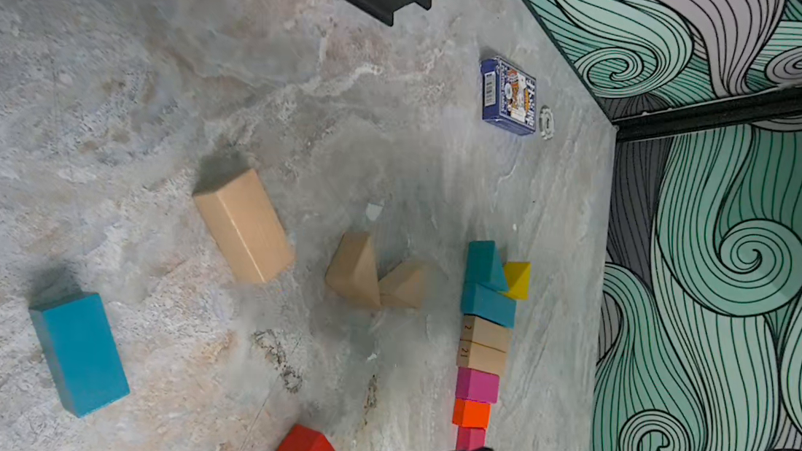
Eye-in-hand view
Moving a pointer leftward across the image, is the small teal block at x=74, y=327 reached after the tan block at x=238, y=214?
Yes
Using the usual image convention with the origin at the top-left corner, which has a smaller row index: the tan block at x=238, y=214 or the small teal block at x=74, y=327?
The tan block
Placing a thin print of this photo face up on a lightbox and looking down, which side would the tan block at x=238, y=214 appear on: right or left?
Left
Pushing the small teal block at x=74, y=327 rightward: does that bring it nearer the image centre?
Yes
